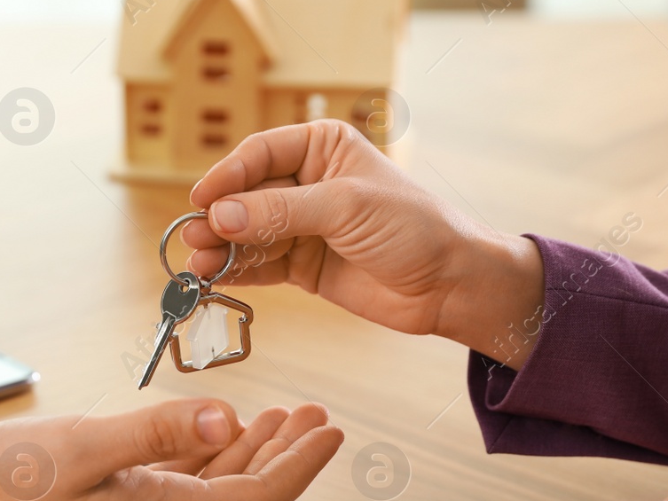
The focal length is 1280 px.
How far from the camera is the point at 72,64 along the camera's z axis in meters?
2.07

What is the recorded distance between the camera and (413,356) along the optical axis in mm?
1213

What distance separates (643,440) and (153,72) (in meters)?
0.87

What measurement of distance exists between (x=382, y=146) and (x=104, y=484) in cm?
102

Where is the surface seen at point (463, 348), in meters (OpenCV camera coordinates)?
(0.12, 0.09, 1.24)

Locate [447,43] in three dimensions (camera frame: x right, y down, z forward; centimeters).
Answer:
(20, -37, 232)

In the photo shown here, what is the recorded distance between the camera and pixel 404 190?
0.90 metres

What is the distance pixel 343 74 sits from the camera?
160 cm

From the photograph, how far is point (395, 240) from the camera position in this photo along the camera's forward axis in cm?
91

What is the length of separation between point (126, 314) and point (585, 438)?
0.49 meters

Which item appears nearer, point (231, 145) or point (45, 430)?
point (45, 430)

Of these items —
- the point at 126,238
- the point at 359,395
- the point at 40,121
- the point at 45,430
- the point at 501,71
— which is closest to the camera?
the point at 45,430

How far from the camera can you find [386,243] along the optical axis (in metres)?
0.91

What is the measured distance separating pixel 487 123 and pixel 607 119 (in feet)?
0.63

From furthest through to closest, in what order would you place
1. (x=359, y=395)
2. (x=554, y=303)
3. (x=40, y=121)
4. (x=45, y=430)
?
1. (x=40, y=121)
2. (x=359, y=395)
3. (x=554, y=303)
4. (x=45, y=430)

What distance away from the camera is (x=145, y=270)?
1372mm

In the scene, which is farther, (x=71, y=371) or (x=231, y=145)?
(x=231, y=145)

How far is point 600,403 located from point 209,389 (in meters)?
0.35

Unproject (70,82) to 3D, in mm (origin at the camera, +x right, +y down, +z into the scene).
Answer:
(-414, -264, 1992)

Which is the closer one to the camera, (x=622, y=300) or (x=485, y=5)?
(x=622, y=300)

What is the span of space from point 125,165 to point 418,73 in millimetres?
661

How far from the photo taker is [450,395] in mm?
1135

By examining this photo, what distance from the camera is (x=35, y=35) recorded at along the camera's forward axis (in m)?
2.21
